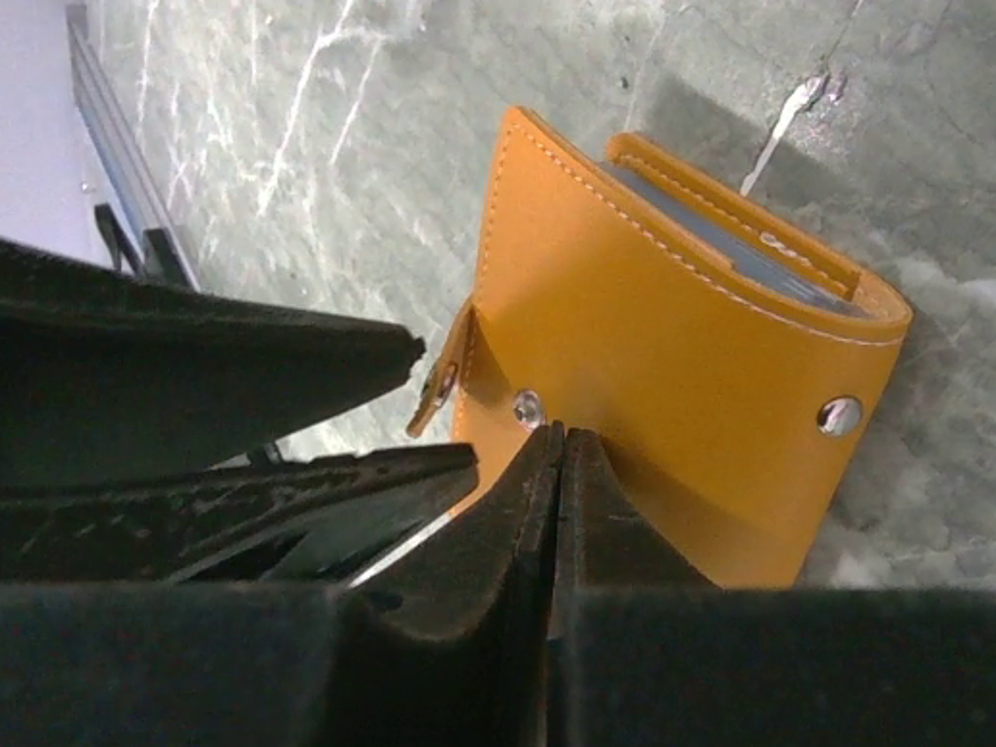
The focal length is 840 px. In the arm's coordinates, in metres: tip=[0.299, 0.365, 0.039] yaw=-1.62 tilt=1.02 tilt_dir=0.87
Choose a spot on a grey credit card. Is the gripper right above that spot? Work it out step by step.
Grey credit card: at (750, 262)
Where the gripper would land: (566, 445)
Gap right in the picture ~ 0.027 m
Gap up in the picture ~ 0.036 m
Picture right, in the arm's axes = (cos(yaw), sin(yaw)) = (cos(-1.62), sin(-1.62)) = (-0.049, -0.999)
Picture up, in the arm's axes = (-sin(yaw), cos(yaw)) = (0.999, -0.049)
Move = gap right * picture right + gap up * picture up = 0.027 * (-0.049, -0.999) + 0.036 * (0.999, -0.049) = (0.035, -0.029) m
Goal = tip + move = (0.299, 0.365) + (0.035, -0.029) = (0.334, 0.336) m
Distance to move = sqrt(0.035**2 + (-0.029)**2) = 0.045 m
Lined up (within 0.02 m)? 0.045 >= 0.02, so no
